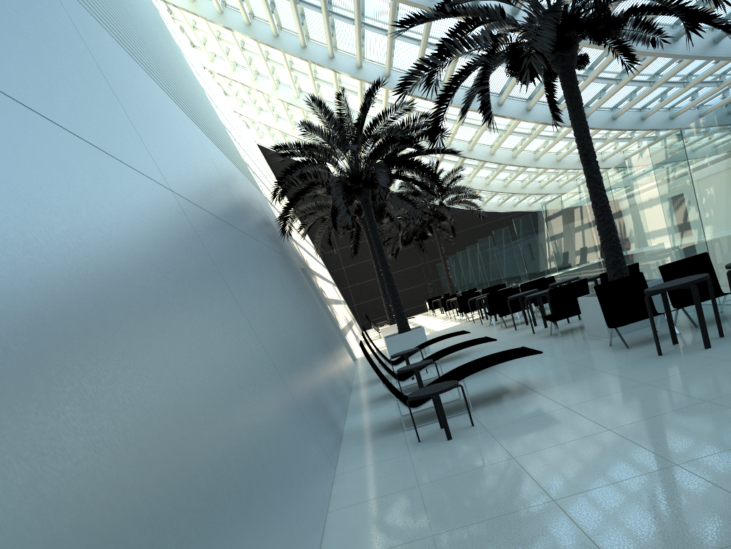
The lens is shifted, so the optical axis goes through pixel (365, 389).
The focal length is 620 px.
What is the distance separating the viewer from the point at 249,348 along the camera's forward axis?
576 centimetres

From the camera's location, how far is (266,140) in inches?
1505

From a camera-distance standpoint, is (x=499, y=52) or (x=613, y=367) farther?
(x=499, y=52)

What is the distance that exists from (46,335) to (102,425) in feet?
1.34

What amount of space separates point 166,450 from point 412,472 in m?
3.11

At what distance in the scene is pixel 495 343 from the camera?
13.1 metres

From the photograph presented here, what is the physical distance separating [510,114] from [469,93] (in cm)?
1061

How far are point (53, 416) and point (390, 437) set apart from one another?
17.7ft

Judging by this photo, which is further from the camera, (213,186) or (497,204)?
(497,204)

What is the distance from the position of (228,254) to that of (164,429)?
474 cm

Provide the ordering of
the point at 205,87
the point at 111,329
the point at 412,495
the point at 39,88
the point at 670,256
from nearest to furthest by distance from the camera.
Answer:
the point at 111,329 < the point at 39,88 < the point at 412,495 < the point at 670,256 < the point at 205,87

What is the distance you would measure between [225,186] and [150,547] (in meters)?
9.48

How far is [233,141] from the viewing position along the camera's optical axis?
62.9 feet

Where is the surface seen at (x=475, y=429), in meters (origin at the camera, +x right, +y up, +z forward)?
(1.15, -0.40, 6.50)

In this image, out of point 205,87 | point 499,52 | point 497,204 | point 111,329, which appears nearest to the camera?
point 111,329

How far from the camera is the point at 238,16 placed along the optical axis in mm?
20234

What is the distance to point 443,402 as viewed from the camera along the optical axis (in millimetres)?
8494

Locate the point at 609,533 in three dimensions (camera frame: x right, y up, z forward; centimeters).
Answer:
(133, -78, 339)

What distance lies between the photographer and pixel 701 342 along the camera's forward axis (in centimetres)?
733

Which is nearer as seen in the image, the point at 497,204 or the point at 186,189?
the point at 186,189

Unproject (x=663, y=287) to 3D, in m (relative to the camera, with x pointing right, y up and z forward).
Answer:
(3.39, 1.18, 7.08)

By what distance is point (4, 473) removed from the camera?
1798 mm

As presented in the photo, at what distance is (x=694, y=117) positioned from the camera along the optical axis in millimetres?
20601
